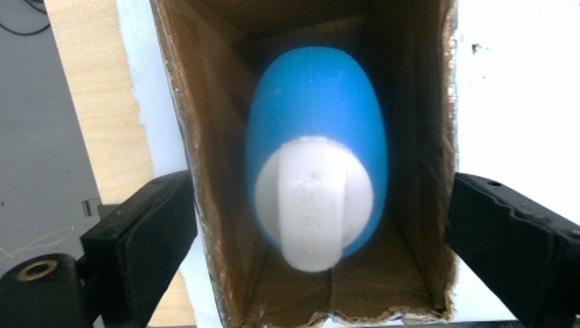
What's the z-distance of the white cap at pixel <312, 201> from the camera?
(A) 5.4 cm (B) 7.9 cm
(B) 7.9 cm
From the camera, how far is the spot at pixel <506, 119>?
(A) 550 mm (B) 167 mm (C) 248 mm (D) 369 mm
(C) 248 mm
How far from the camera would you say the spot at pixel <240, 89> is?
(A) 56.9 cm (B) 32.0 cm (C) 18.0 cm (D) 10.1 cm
(C) 18.0 cm
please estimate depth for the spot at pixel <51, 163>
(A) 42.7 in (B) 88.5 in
(A) 42.7 in
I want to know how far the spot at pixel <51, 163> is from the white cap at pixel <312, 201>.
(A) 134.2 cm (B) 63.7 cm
(A) 134.2 cm
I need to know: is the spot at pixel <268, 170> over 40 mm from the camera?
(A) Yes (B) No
(A) Yes
